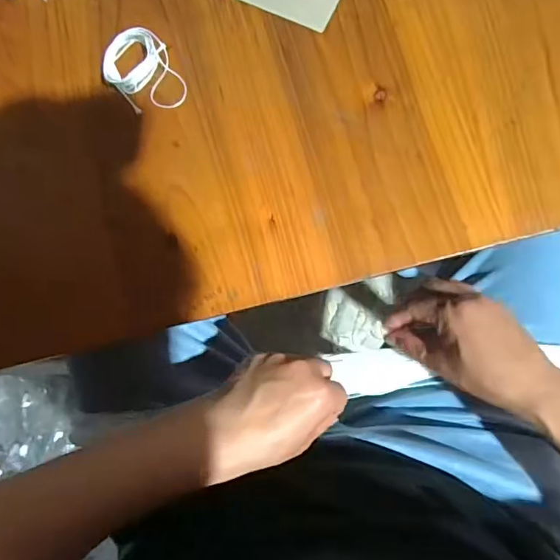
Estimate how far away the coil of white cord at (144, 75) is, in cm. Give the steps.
Endpoints: (111, 41), (180, 107)
True size ≈ 6.4 cm
Apparent size = √((180 − 111)² + (107 − 41)²) = 95 px
Focal length ≈ 480 px
Distance = focal length × true size / apparent size = 480 × 6.4 / 95 = 32.3 cm
